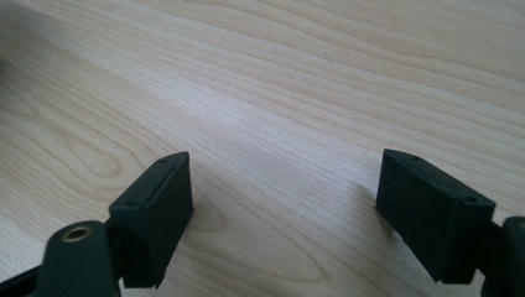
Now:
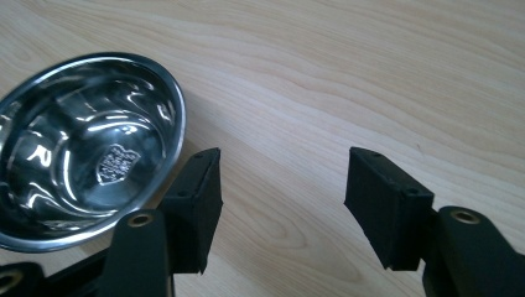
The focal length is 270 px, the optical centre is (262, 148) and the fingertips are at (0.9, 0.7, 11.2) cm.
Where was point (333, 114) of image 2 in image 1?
[218, 25]
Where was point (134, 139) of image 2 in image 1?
out of view
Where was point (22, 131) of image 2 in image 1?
out of view
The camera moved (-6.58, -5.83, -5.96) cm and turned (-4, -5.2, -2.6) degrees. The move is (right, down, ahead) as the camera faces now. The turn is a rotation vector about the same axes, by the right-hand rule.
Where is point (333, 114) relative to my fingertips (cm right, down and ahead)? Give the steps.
Match in image 1: (218, 25)
Lens distortion: small
With the camera's turn undone = (218, 25) rotated by (4, 5.2, 2.6) degrees = (248, 1)
Disparity in y = 1 − 114 = -113 px
Pixels from centre = 1 − 148 = -147 px
Depth = (focal length × move down − pixels from centre × move ahead) / disparity = (270 × (-5.83) − (-147) × (-5.96)) / (-113) = (-1574.1 − 876.12) / (-113) = -2450.22 / (-113) = 21.7 cm
Right of the camera = (x − centre x) × depth / focal length = (333 − 262) × 21.7 / 270 = 5.7 cm
Down from the camera = (y − centre y) × depth / focal length = (114 − 148) × 21.7 / 270 = -2.7 cm
From the fingertips = (right, down, depth) − fingertips = (5.7, -2.7, 21.7) − (0.9, 0.7, 11.2) = (4.8, -3.4, 10.5) cm
Between the fingers? no
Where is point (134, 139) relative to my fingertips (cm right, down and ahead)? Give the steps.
Match in image 1: out of view, so can't triangulate
Estimated depth ≈ 21.0 cm
Right of the camera = (x − centre x) × depth / focal length = (134 − 262) × 21.0 / 270 = -10.0 cm
Down from the camera = (y − centre y) × depth / focal length = (139 − 148) × 21.0 / 270 = -0.7 cm
From the fingertips = (right, down, depth) − fingertips = (-10.0, -0.7, 21.0) − (0.9, 0.7, 11.2) = (-10.9, -1.4, 9.8) cm
Between the fingers? no
